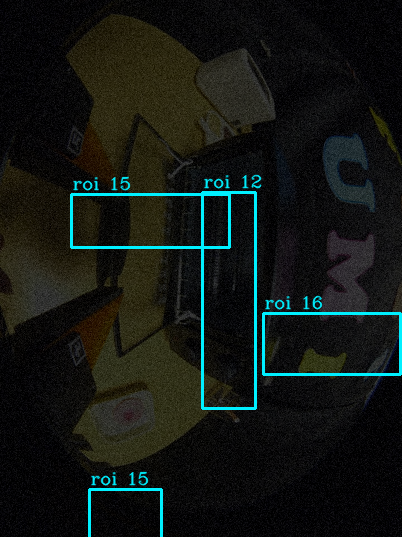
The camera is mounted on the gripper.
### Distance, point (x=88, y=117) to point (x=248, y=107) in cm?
46.9

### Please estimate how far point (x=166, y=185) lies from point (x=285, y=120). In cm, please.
72.9

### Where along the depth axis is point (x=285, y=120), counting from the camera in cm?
51.1

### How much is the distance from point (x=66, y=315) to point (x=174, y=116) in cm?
37.9

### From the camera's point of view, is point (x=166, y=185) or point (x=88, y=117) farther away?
point (x=166, y=185)

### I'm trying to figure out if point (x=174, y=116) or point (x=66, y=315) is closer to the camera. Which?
point (x=66, y=315)

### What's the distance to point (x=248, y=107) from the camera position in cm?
31.4

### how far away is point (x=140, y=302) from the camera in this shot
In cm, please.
27.4

